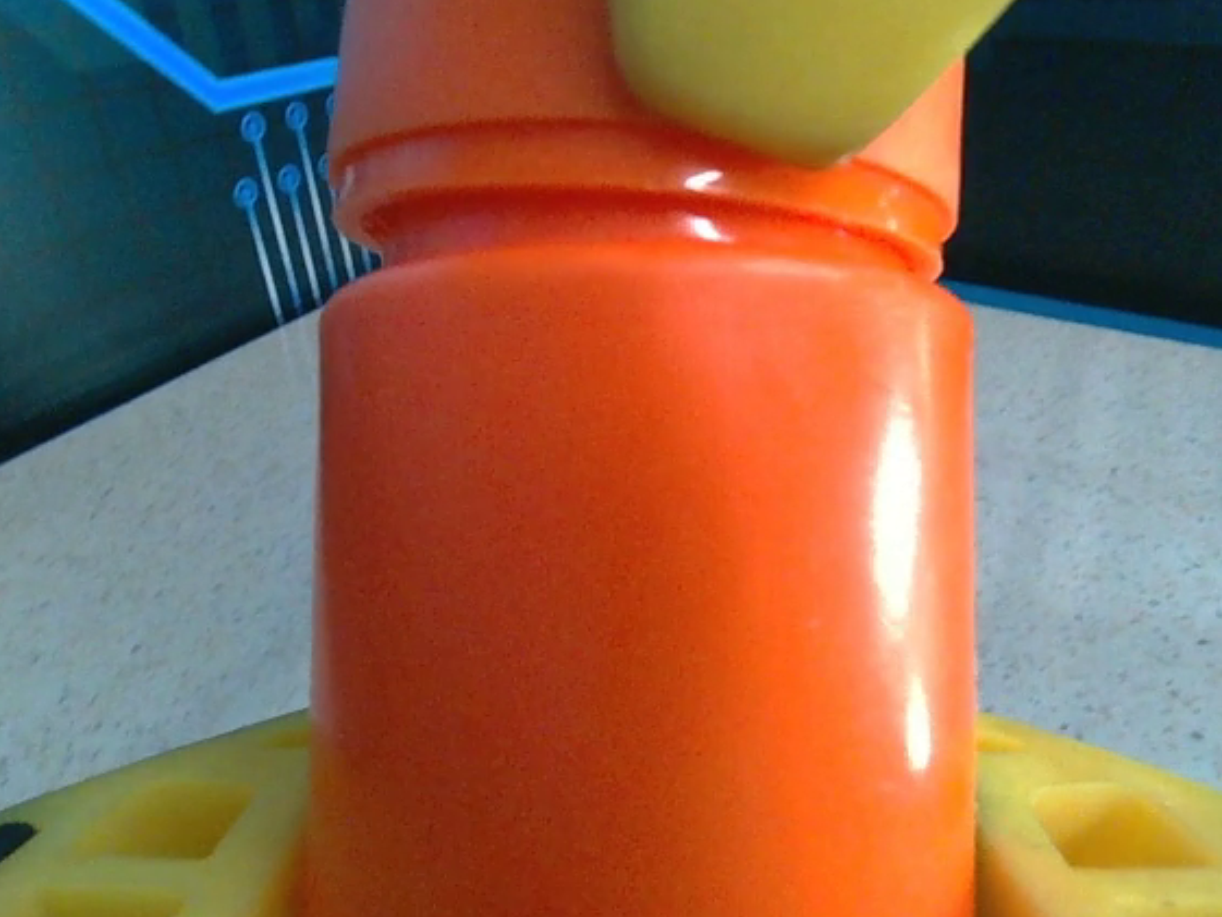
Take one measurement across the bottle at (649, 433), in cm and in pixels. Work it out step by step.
Real span ~ 4.6 cm
Edges: (321, 433), (970, 433)
Apparent span = 970 - 321 = 649 px
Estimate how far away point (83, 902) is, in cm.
5.5
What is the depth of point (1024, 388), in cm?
49.4
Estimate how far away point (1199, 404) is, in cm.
47.5
